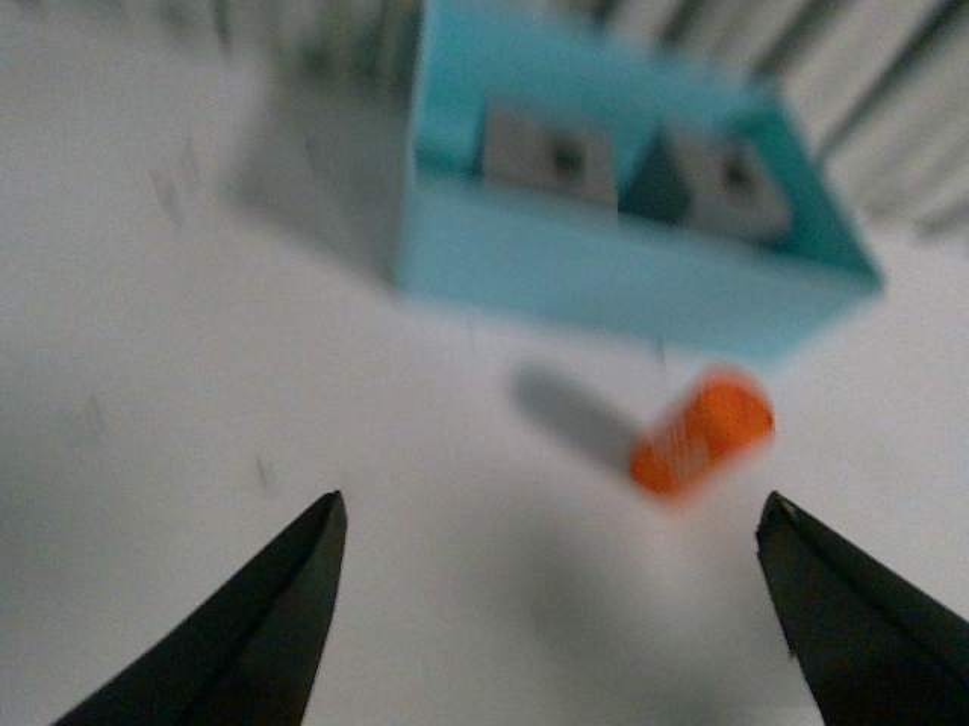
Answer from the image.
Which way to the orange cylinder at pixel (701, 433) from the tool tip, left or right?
Right
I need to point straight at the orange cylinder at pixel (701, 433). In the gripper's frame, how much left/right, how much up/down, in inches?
Right: 4.3 inches; down: 4.8 inches
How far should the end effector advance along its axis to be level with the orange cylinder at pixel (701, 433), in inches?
Approx. 7.4 inches
